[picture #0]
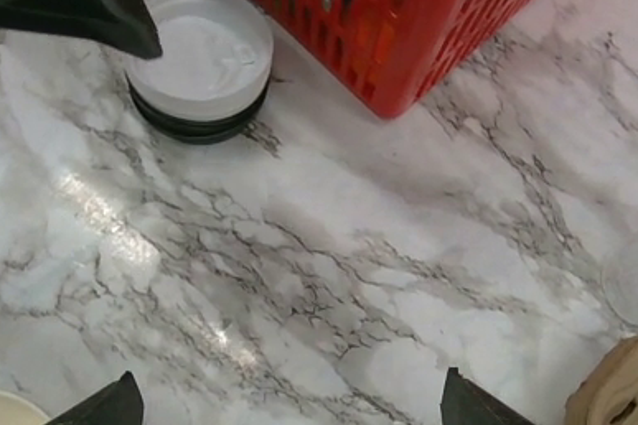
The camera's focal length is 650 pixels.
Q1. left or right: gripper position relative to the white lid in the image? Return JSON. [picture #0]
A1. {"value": "right"}

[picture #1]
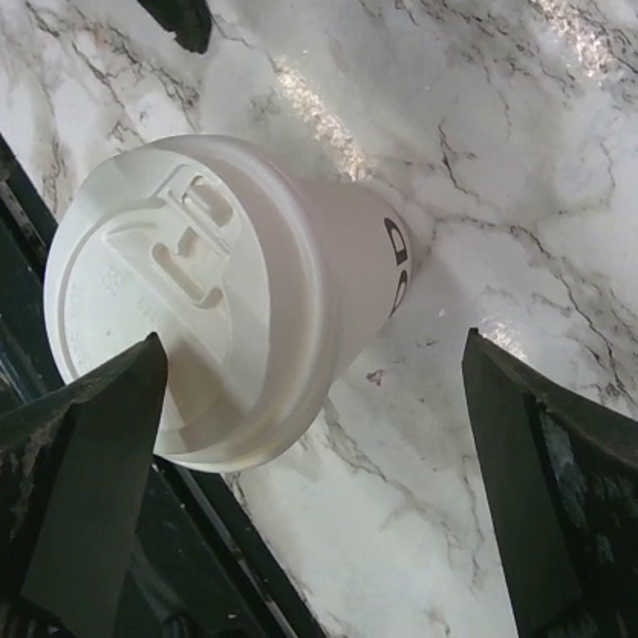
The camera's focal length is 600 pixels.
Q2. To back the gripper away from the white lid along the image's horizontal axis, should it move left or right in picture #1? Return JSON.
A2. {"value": "right"}

